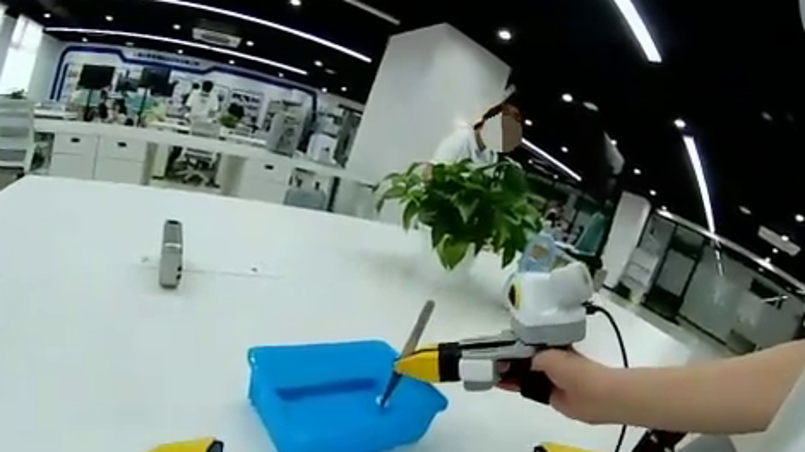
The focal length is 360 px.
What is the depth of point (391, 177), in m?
0.867
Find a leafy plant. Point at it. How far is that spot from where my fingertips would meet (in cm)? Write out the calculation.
Where the fingertips would meet: at (394, 439), depth ≈ 11.6 cm
Leafy plant: at (475, 208), depth ≈ 75.2 cm
Forward = object depth − fingertip depth = 75.2 − 11.6 = 63.6 cm
Right of the fingertips ≈ 19.2 cm
Down from the fingertips ≈ -19.2 cm
Distance = √(forward² + right² + down²) = √(63.6² + 19.2² + (-19.2)²) = 69.2 cm
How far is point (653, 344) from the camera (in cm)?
98.7
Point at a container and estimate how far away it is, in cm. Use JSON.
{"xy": [316, 392], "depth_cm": 36.1}
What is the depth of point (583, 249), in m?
1.898
